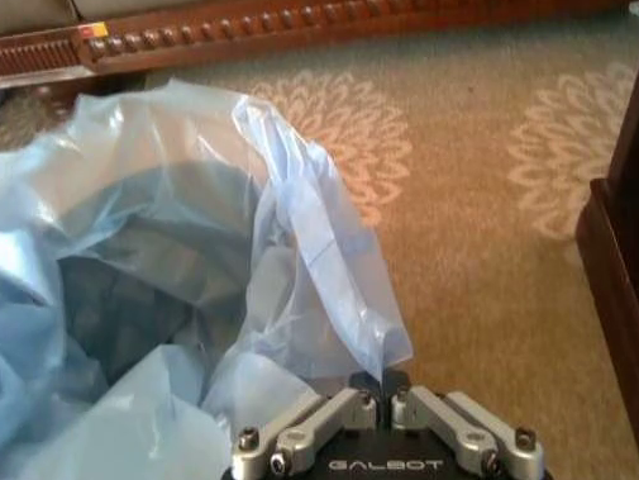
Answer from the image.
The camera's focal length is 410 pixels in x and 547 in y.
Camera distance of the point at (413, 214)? Its depth is about 61.3 cm.
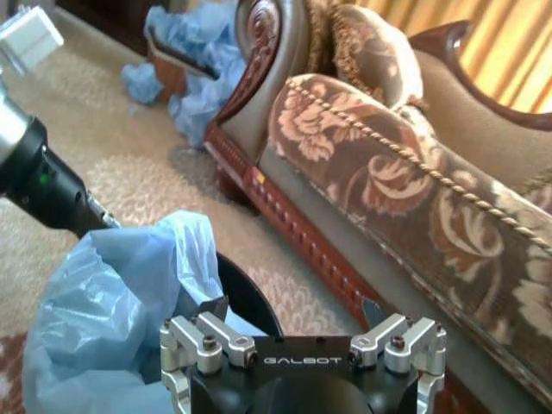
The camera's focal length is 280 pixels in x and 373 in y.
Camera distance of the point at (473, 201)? Its depth is about 55.5 cm.
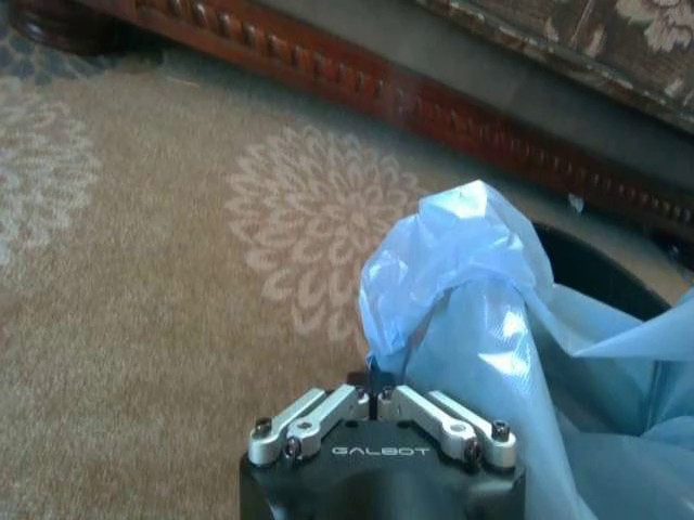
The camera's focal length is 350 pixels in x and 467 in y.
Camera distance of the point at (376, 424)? Its depth is about 14.1 cm.
